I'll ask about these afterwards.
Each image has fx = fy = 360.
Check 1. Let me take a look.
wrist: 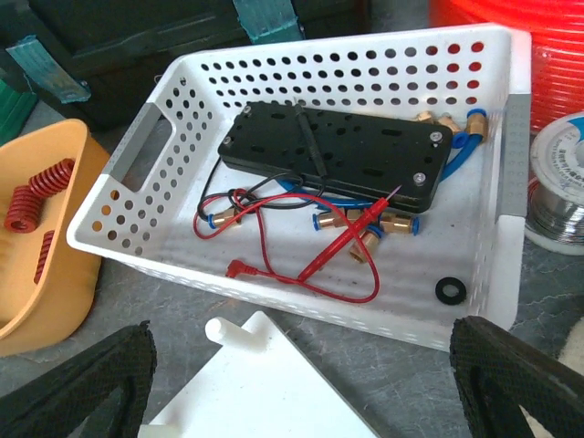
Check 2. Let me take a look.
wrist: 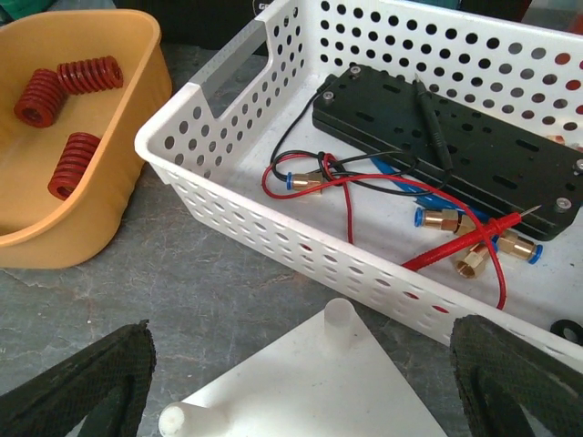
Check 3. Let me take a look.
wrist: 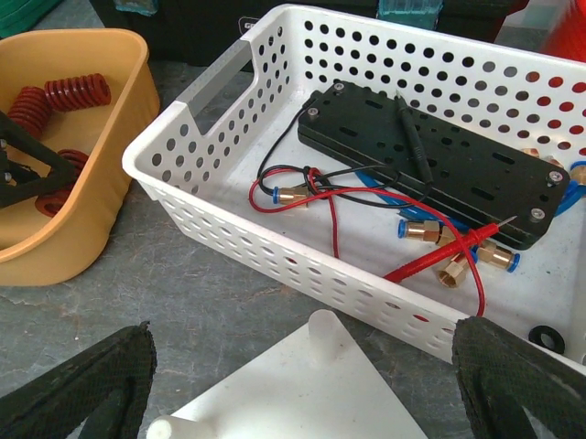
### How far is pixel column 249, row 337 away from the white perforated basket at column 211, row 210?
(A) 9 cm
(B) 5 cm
(A) 9 cm

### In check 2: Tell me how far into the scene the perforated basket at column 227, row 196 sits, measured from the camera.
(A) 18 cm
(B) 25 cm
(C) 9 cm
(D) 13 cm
(A) 18 cm

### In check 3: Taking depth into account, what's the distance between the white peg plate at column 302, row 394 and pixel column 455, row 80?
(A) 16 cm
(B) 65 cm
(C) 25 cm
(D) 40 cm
(C) 25 cm

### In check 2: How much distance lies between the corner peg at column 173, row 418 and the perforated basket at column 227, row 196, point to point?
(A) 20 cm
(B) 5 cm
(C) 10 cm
(C) 10 cm

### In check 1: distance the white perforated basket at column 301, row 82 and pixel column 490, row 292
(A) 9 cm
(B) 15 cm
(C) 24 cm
(C) 24 cm

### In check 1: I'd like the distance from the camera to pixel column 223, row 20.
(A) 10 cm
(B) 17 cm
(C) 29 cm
(C) 29 cm

